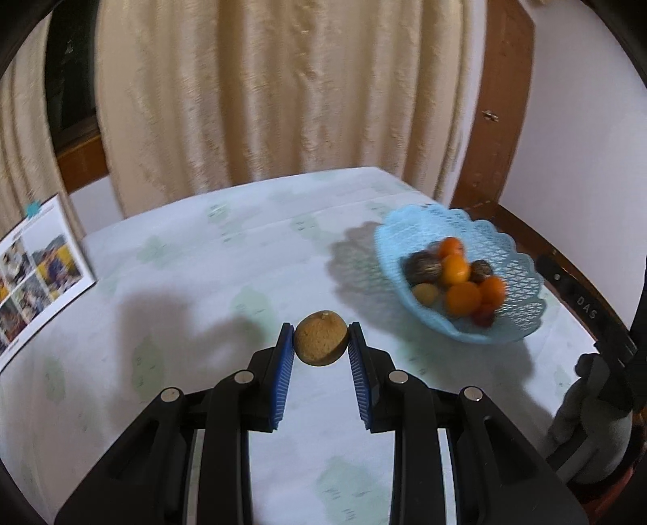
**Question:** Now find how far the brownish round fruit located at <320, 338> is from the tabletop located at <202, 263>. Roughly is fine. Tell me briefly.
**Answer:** It's about 231 mm.

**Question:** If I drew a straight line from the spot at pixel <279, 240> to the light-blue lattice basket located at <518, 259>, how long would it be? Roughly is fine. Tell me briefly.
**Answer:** About 321 mm.

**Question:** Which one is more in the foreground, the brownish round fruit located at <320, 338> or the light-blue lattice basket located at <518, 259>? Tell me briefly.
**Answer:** The brownish round fruit is closest.

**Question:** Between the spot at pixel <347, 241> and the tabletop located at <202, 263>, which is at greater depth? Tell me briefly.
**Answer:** I think the spot at pixel <347, 241>.

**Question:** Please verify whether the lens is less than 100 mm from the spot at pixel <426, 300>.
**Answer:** no

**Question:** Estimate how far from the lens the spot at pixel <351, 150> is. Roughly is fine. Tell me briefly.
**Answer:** Somewhere near 753 mm.

